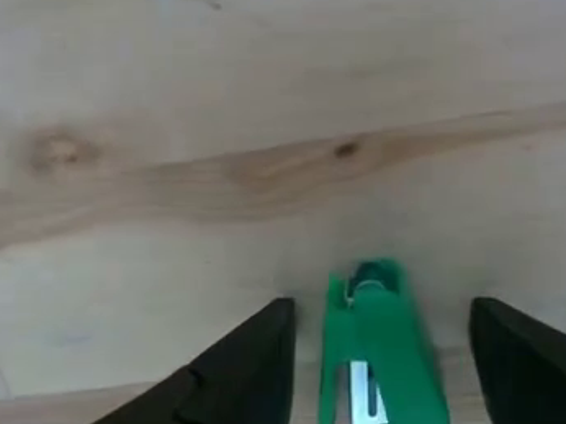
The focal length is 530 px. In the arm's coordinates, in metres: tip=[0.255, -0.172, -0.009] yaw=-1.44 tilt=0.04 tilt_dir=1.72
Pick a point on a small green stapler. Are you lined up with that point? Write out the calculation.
Small green stapler: pixel (386, 390)
Where the gripper would land: (382, 315)
Offset right in the image ≈ 0.001 m
Offset up in the image ≈ -0.007 m
Image right, in the arm's axes = (cos(yaw), sin(yaw)) = (cos(-1.44), sin(-1.44)) = (0.130, -0.991)
Image up, in the arm's axes = (-sin(yaw), cos(yaw)) = (0.991, 0.130)
Move = offset right × image right + offset up × image up = 0.001 × (0.130, -0.991) + (-0.007) × (0.991, 0.130) = (-0.007, -0.002) m
Goal = tip + move = (0.255, -0.172) + (-0.007, -0.002) = (0.248, -0.174) m
Length of the move = √((-0.007)² + (-0.002)²) = 0.007 m
Lined up (within 0.02 m)? 0.007 < 0.02, so yes
